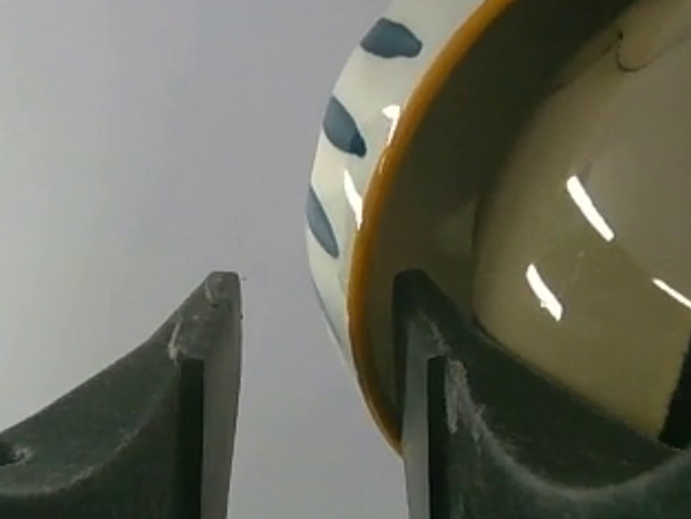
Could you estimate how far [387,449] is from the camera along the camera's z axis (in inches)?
24.98

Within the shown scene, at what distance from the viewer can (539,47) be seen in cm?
12.7

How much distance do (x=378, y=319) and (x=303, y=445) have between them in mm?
533

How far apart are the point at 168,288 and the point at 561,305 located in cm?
54.0

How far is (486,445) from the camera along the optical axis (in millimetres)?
79

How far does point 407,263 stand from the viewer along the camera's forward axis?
0.453ft

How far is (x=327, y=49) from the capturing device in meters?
0.500

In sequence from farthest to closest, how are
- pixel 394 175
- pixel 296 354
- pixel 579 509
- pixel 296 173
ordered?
pixel 296 354 > pixel 296 173 > pixel 394 175 > pixel 579 509

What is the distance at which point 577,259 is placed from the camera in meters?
0.103

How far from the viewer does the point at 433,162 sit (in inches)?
5.16

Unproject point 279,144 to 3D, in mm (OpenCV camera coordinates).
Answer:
(-42, -72, 540)

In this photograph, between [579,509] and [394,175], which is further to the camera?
[394,175]

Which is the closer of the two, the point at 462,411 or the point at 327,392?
the point at 462,411

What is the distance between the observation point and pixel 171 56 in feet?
1.743

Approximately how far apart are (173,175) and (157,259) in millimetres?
70

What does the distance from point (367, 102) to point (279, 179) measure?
16.41 inches

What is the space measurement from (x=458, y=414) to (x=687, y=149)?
0.121ft

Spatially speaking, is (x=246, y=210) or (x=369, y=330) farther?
(x=246, y=210)

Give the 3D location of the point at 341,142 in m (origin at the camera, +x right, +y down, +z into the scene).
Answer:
(-0.001, -0.020, 0.144)

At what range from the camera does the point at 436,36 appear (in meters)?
0.130

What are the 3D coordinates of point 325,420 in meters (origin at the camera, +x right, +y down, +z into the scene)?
(-0.015, 0.116, 0.639)

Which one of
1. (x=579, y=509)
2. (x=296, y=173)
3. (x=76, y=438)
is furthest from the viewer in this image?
(x=296, y=173)

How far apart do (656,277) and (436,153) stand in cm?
4.8
